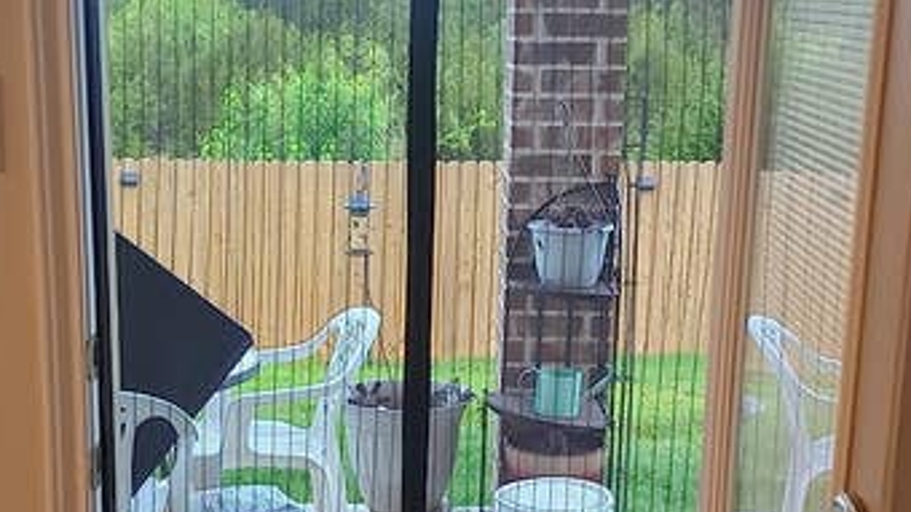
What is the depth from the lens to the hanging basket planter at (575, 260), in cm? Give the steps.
Edges: (531, 256), (608, 256)
Physical size parallel to the image plane ≈ 10.0 cm
Apparent size = 608 - 531 = 77 px
Focal length ≈ 1650 px
Distance from the camera = focal length · physical size / apparent size = 1650 · 10.0 / 77 = 214.3 cm
